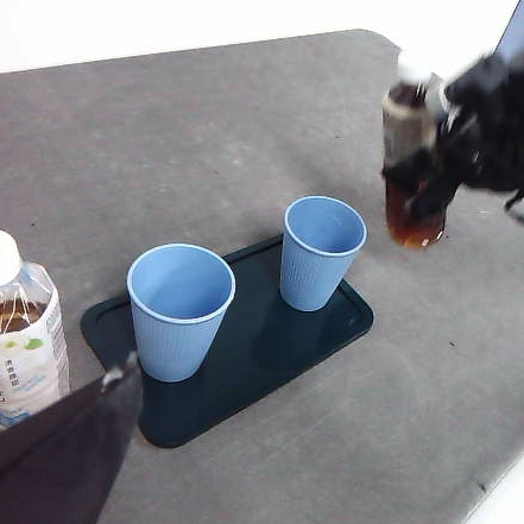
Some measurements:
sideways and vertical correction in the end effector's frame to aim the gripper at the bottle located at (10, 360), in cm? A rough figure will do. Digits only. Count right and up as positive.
(-20, -10)
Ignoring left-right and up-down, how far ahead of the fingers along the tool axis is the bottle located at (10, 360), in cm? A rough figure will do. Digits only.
17
